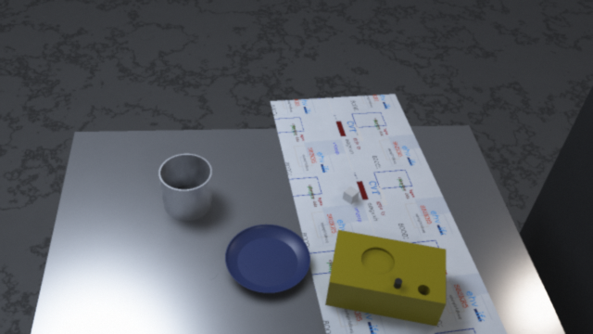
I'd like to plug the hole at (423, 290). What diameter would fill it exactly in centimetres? 2
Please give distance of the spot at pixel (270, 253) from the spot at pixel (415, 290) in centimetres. 24
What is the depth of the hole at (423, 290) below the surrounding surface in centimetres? 2
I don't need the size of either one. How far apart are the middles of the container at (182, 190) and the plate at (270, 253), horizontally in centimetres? 18
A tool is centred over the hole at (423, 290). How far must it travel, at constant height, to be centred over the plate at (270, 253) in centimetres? 24
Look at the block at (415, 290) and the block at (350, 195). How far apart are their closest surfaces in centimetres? 11
